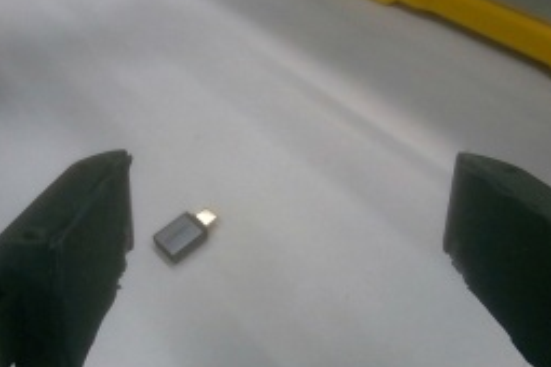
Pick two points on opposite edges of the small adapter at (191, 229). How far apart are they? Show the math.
Physical span ≈ 2.9 cm
Opposite edges: (161, 252), (213, 213)
Apparent span = √((213 − 161)² + (252 − 213)²) = 65 px
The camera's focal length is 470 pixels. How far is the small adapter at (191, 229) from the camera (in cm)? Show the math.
Distance = focal length × physical span ÷ apparent span = 470 × 2.9 ÷ 65 = 21.0 cm
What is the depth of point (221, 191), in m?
0.216
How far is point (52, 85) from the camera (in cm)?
26.9
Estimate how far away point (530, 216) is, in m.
0.074
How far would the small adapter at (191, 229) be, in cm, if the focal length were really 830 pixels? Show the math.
Distance = focal length × physical span ÷ apparent span = 830 × 2.9 ÷ 65 = 37.0 cm
